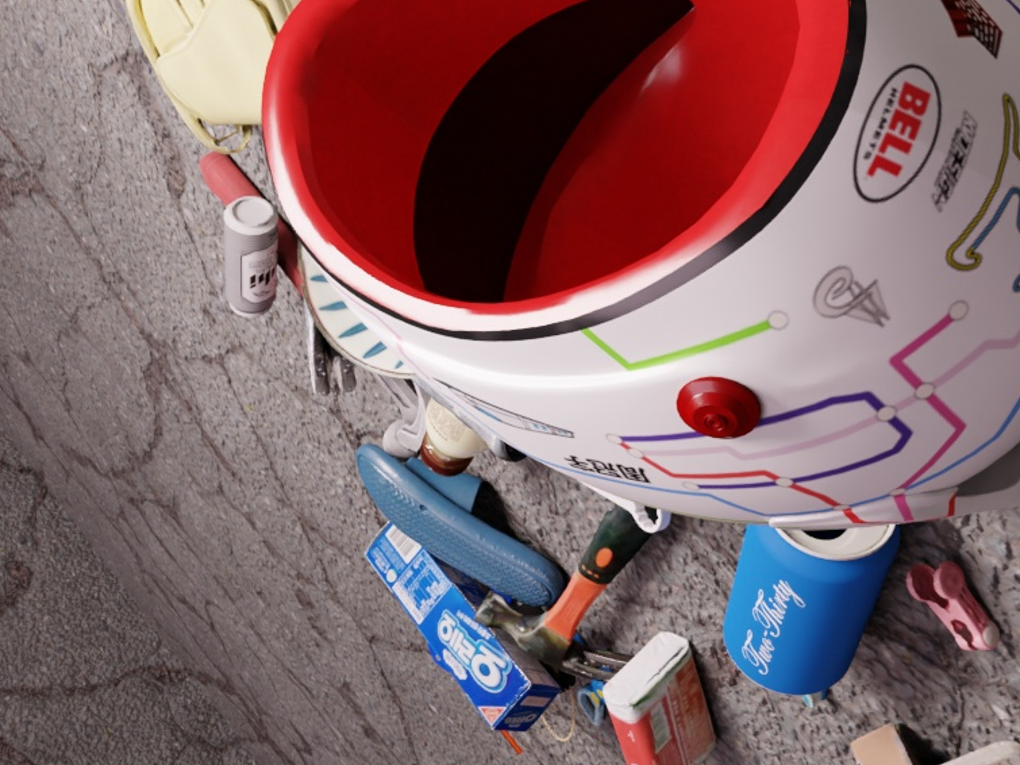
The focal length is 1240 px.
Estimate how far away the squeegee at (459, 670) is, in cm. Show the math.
Endpoints: (422, 617), (523, 748)
Real size ≈ 16.1 cm
Apparent size = √((523 − 422)² + (748 − 617)²) = 165 px
Distance = focal length × real size / apparent size = 1240 × 16.1 / 165 = 121.0 cm
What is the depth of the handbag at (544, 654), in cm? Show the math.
Endpoints: (503, 620), (569, 687)
Real size ≈ 8.8 cm
Apparent size = √((569 − 503)² + (687 − 620)²) = 94 px
Distance = focal length × real size / apparent size = 1240 × 8.8 / 94 = 116.1 cm
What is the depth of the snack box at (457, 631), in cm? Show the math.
Endpoints: (383, 528), (535, 722)
Real size ≈ 22.3 cm
Apparent size = √((535 − 383)² + (722 − 528)²) = 246 px
Distance = focal length × real size / apparent size = 1240 × 22.3 / 246 = 112.4 cm
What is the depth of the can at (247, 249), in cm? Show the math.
Endpoints: (250, 195), (250, 317)
Real size ≈ 10.2 cm
Apparent size = 317 − 195 = 122 px
Distance = focal length × real size / apparent size = 1240 × 10.2 / 122 = 103.7 cm
